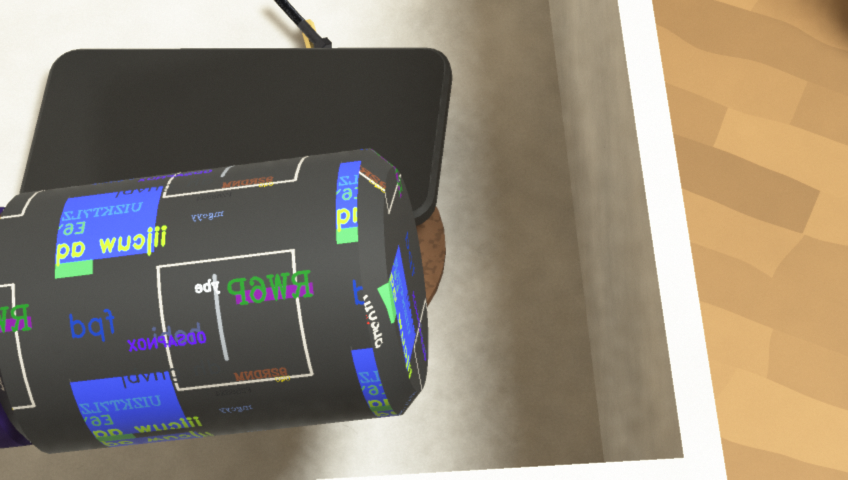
Q: Please tell me the depth of point (46, 204) as seen from the camera. In m, please.
A: about 0.579 meters
Q: Of point (191, 294) and point (533, 374), which is a longer way from the camera?
A: point (533, 374)
Q: Would you say point (568, 209) sits under 0.6 meters away from the camera?
A: no
Q: Compute the depth of the phone at (239, 112) in camera coordinates. In m, please.
A: about 0.732 meters
Q: What's the distance to the bolt at (303, 25) from the camera position in m?
A: about 0.763 meters
